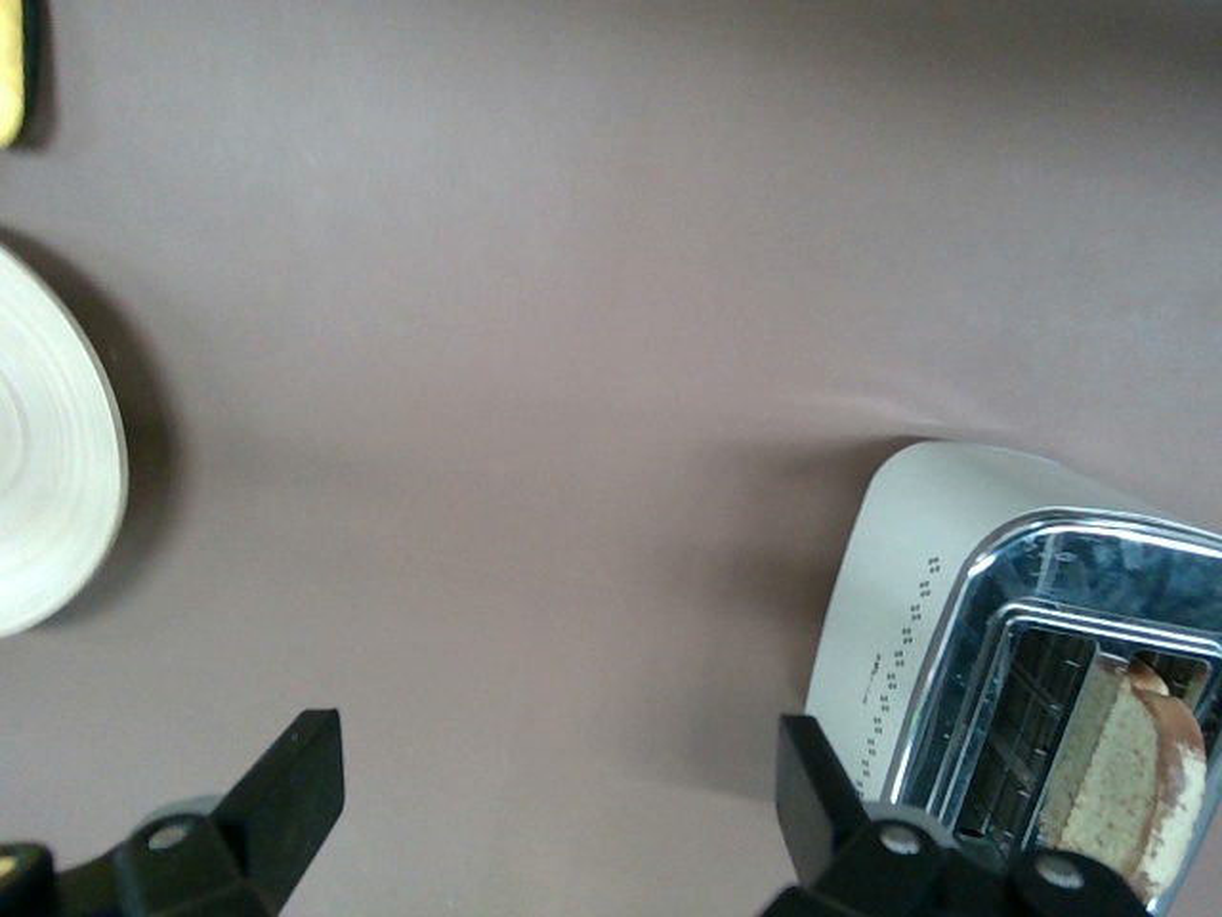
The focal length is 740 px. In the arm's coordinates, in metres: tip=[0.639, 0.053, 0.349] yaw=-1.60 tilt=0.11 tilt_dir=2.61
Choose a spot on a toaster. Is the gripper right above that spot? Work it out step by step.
Toaster: pixel (999, 572)
Going straight down, the gripper lands at: (620, 442)
Error right in the picture ≈ 0.177 m
Error up in the picture ≈ -0.028 m
Picture right, in the arm's axes = (cos(yaw), sin(yaw)) = (cos(-1.60), sin(-1.60)) = (-0.029, -1.000)
Picture up, in the arm's axes = (-sin(yaw), cos(yaw)) = (1.000, -0.029)
Move = error right · picture right + error up · picture up = 0.177 · (-0.029, -1.000) + (-0.028) · (1.000, -0.029) = (-0.033, -0.176) m
Target = tip + move = (0.639, 0.053) + (-0.033, -0.176) = (0.606, -0.123) m
Distance to move = √((-0.033)² + (-0.176)²) = 0.179 m
Lined up (within 0.02 m)? 0.179 ≥ 0.02, so no
